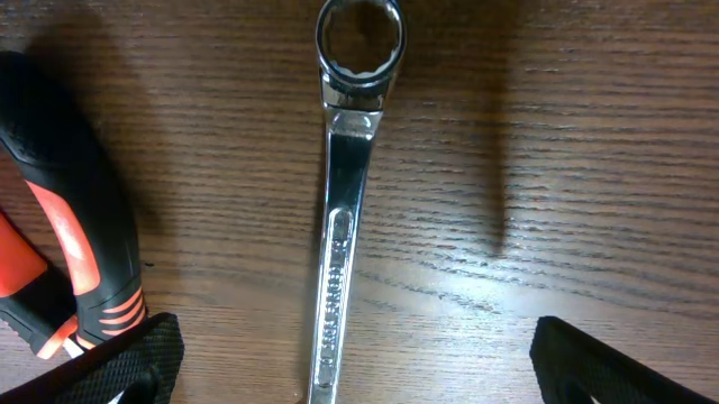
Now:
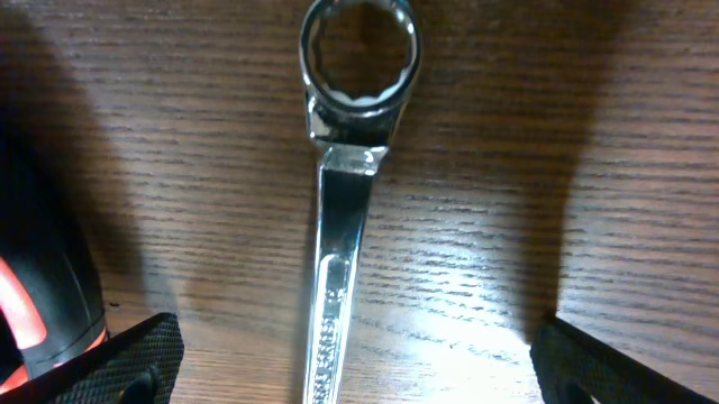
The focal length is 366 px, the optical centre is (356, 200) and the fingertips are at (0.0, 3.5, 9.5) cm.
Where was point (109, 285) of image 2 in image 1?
[146, 246]
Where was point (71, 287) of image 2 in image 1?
[119, 247]
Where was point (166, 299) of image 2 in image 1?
[195, 258]
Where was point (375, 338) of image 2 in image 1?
[374, 291]
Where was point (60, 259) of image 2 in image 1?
[110, 223]
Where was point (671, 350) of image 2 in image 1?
[626, 296]
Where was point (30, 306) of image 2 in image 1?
[89, 255]
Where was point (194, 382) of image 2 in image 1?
[216, 339]
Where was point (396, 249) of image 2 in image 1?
[391, 207]
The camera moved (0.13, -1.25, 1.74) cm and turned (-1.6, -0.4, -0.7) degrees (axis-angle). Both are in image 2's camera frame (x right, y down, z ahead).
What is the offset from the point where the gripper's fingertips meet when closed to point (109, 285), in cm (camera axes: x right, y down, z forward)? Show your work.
Same point in image 1: (146, 246)
Lens distortion: small
Without the rotation = (146, 246) rotated by (1.6, 0.4, 0.7) degrees = (150, 233)
Shift in y = 233 - 285 = -52 px
Pixels from centre = 233 - 200 = 33 px
Depth = (focal length * move down - pixels from centre * move ahead) / shift = (366 * (-1.25) - 33 * 1.74) / (-52) = (-457.5 - 57.42) / (-52) = -514.92 / (-52) = 9.9 cm
Right of the camera = (x - centre x) * depth / focal length = (109 - 356) * 9.9 / 366 = -6.7 cm
Down from the camera = (y - centre y) * depth / focal length = (285 - 200) * 9.9 / 366 = 2.3 cm
From the fingertips = (right, down, depth) - fingertips = (-6.7, 2.3, 9.9) - (0.0, 3.5, 9.5) = (-6.7, -1.2, 0.4) cm
Is that point where the fingertips would close? no
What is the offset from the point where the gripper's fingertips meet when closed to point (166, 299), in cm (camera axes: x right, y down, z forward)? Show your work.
Same point in image 1: (195, 258)
Lens distortion: small
Without the rotation = (195, 258) rotated by (1.6, 0.4, 0.7) degrees = (198, 245)
Shift in y = 245 - 299 = -54 px
Pixels from centre = 245 - 200 = 45 px
Depth = (focal length * move down - pixels from centre * move ahead) / shift = (366 * (-1.25) - 45 * 1.74) / (-54) = (-457.5 - 78.3) / (-54) = -535.8 / (-54) = 9.9 cm
Right of the camera = (x - centre x) * depth / focal length = (166 - 356) * 9.9 / 366 = -5.1 cm
Down from the camera = (y - centre y) * depth / focal length = (299 - 200) * 9.9 / 366 = 2.7 cm
From the fingertips = (right, down, depth) - fingertips = (-5.1, 2.7, 9.9) - (0.0, 3.5, 9.5) = (-5.1, -0.8, 0.4) cm
Is that point where the fingertips would close? no
